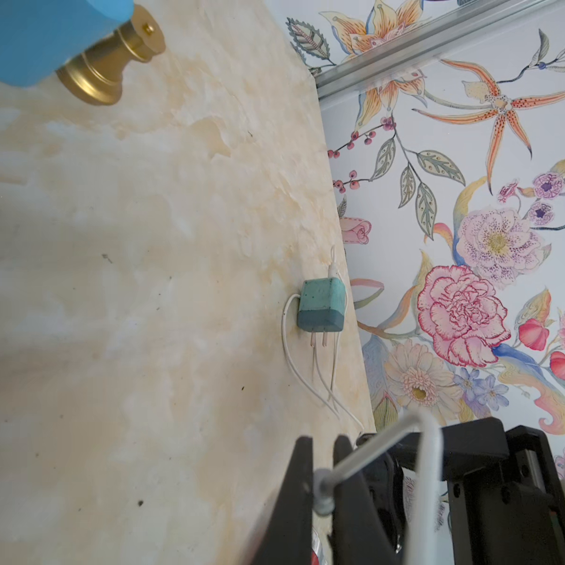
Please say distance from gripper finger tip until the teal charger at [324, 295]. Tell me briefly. 0.214 meters from the fingertips.
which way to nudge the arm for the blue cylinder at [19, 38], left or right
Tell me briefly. The blue cylinder at [19, 38]? left.
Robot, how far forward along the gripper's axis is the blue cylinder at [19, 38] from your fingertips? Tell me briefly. About 0.068 meters, forward only.
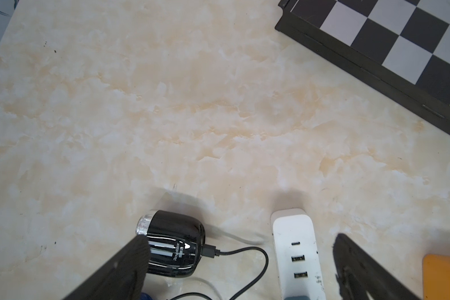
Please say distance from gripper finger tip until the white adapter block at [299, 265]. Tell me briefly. 0.124 meters from the fingertips.
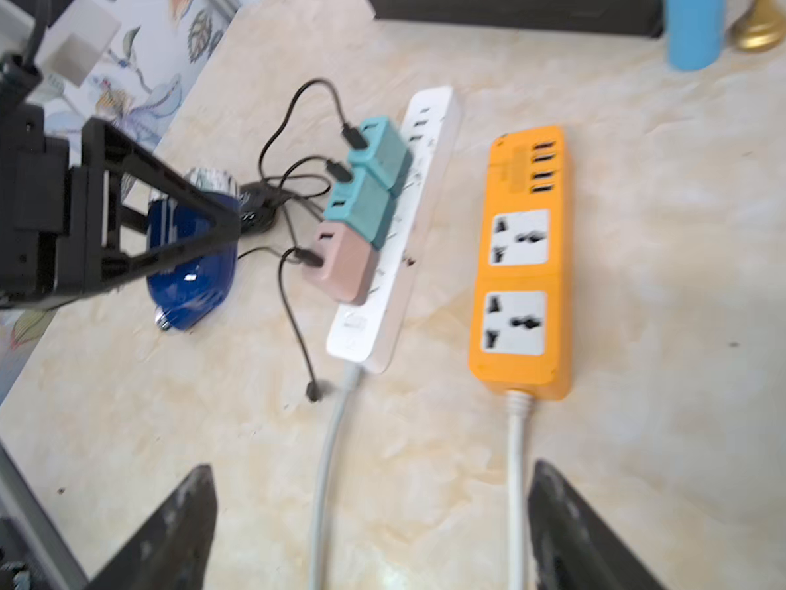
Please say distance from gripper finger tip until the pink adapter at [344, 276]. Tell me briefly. 0.201 meters from the fingertips.
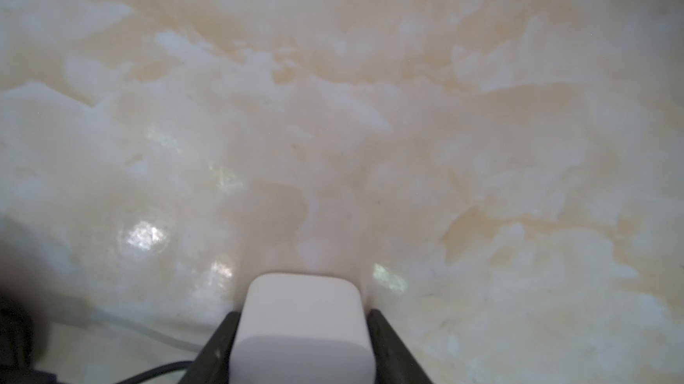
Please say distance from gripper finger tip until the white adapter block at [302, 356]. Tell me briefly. 0.026 meters from the fingertips.
